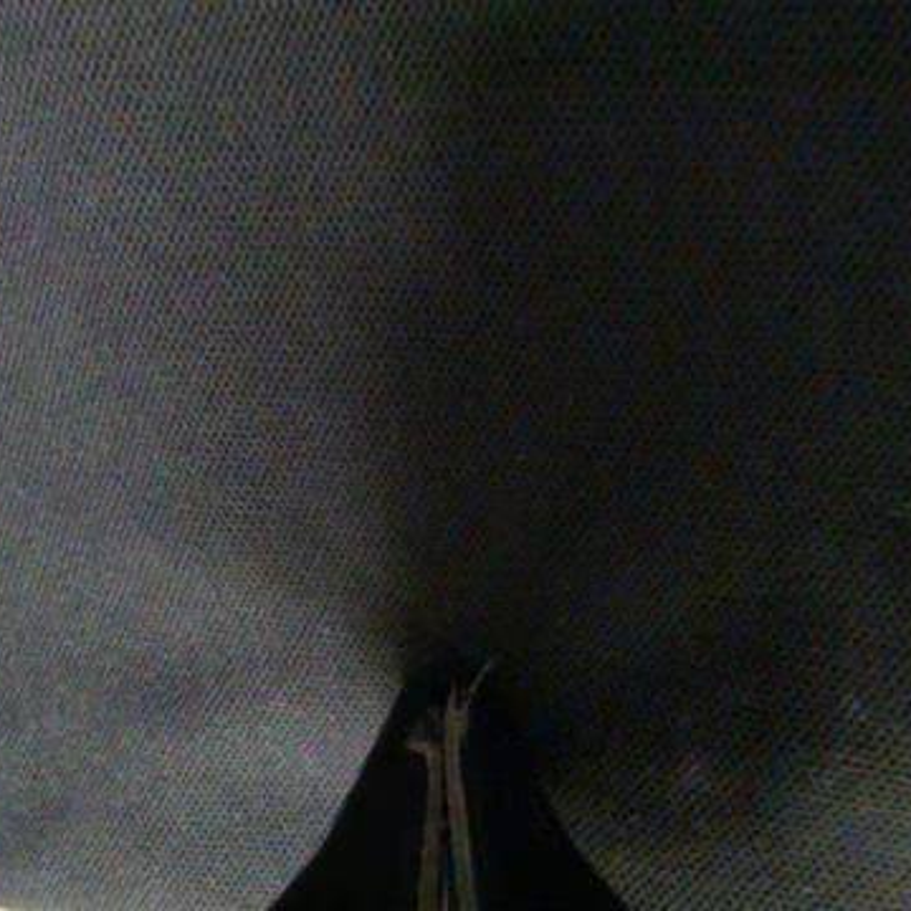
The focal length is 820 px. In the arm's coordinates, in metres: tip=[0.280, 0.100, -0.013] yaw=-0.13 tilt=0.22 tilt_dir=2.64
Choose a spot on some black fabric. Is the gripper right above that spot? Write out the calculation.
Black fabric: pixel (259, 350)
Where the gripper would land: (438, 753)
Offset right in the image: about -0.019 m
Offset up in the image: about 0.047 m
Image right, in the arm's axes = (cos(yaw), sin(yaw)) = (cos(-0.13), sin(-0.13)) = (0.992, -0.130)
Image up, in the arm's axes = (-sin(yaw), cos(yaw)) = (0.130, 0.992)
Move = offset right * image right + offset up * image up = -0.019 * (0.992, -0.130) + 0.047 * (0.130, 0.992) = (-0.013, 0.049) m
Goal = tip + move = (0.280, 0.100) + (-0.013, 0.049) = (0.267, 0.149) m
Length of the move = sqrt((-0.013)^2 + 0.049^2) = 0.051 m
Lined up (within 0.02 m)? 0.051 >= 0.02, so no
